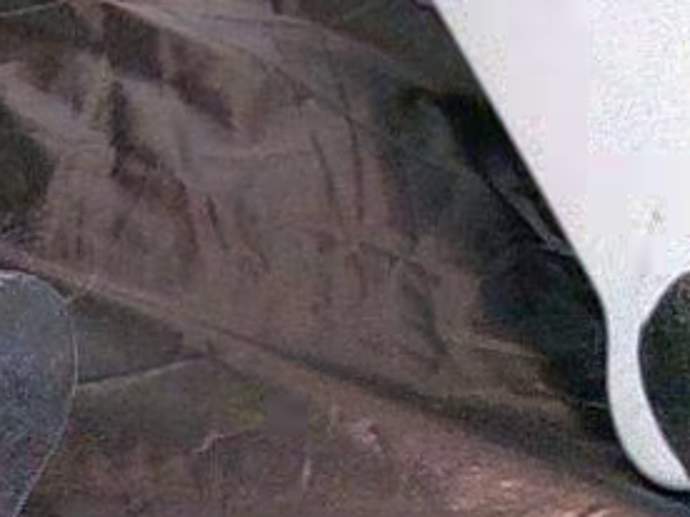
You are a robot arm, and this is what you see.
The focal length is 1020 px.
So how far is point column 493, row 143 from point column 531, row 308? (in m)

0.093 m

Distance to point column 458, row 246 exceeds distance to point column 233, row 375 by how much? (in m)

0.078 m

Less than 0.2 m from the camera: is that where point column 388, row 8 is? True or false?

False

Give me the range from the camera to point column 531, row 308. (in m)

0.315 m

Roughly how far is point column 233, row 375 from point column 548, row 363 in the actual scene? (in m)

0.094 m

